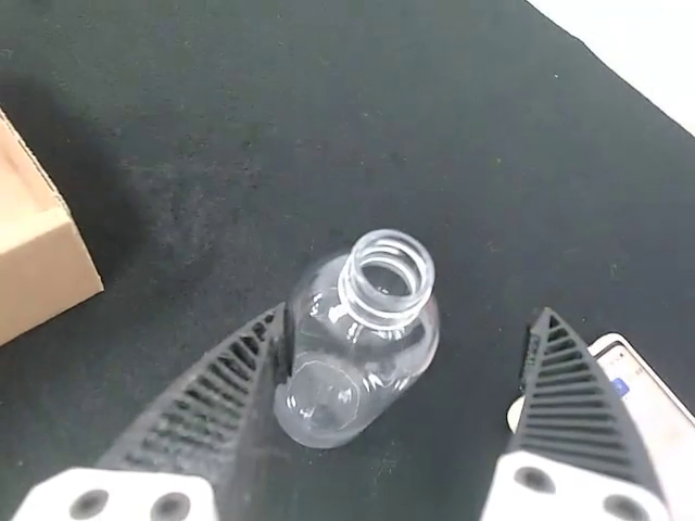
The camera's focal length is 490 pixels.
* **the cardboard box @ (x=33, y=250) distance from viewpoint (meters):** 0.161
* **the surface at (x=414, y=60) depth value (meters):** 0.307
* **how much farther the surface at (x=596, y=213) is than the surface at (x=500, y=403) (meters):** 0.059
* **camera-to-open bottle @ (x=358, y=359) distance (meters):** 0.121
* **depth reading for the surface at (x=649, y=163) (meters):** 0.293
